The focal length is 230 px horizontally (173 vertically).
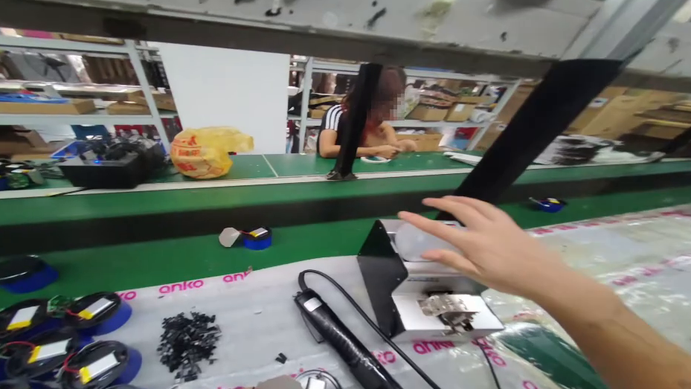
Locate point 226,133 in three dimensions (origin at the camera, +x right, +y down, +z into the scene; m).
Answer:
(-0.355, -0.242, 0.671)

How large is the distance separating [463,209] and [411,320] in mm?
183

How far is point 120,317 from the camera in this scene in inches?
9.27

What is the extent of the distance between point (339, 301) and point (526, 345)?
28.2cm

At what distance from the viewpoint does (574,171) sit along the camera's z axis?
62.15 inches

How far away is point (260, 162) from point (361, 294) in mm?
733

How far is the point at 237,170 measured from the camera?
75.7 cm

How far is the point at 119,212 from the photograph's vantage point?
534mm

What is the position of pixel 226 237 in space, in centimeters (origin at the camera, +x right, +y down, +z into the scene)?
(-23.4, 11.2, 41.3)

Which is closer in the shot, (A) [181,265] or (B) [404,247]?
(B) [404,247]

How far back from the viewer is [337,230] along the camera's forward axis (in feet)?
1.793

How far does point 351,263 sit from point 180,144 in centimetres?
59.5

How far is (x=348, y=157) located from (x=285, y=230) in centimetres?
38.4

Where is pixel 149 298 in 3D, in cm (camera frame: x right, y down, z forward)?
(-29.1, 20.6, 27.8)

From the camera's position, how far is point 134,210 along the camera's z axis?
55.6cm

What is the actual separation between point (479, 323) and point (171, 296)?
1.385 ft

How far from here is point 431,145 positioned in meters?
2.407

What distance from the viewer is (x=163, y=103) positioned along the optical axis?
1.706m

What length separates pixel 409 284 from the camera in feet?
1.062
